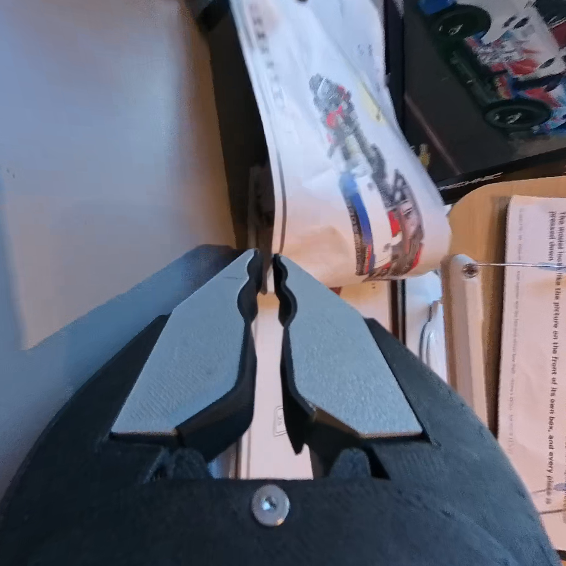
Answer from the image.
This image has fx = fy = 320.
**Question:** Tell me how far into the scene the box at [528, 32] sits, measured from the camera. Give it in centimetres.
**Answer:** 34.5 centimetres

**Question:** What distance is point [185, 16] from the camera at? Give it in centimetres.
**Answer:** 15.4 centimetres

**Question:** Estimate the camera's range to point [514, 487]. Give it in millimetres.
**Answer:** 57 millimetres

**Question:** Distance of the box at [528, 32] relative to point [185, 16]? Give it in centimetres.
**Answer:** 37.9 centimetres

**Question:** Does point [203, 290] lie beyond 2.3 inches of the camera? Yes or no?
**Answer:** yes

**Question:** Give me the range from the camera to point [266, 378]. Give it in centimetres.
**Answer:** 17.3 centimetres

